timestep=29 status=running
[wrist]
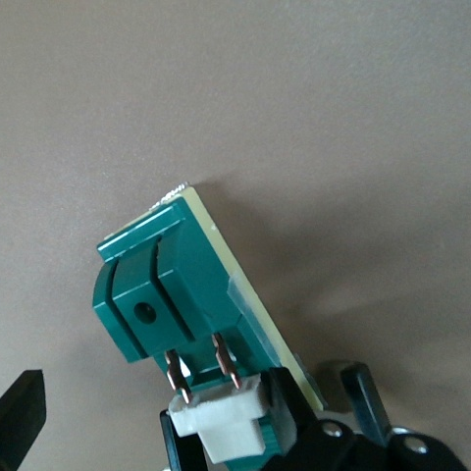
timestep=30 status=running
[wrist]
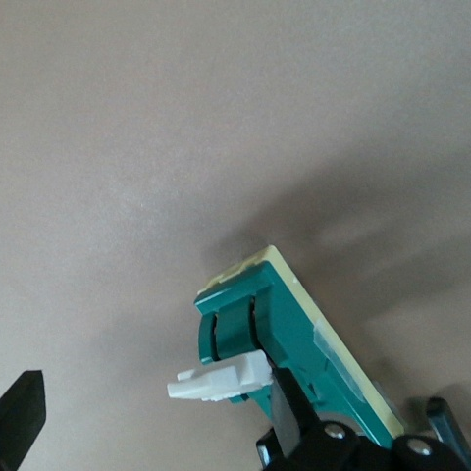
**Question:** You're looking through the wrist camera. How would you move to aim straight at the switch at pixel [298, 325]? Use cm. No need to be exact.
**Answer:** right by 6 cm; up by 2 cm

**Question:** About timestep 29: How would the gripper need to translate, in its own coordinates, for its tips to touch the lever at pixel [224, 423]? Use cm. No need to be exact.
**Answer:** right by 3 cm; down by 1 cm; back by 3 cm

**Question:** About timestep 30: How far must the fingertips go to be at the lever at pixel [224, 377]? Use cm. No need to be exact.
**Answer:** 3 cm

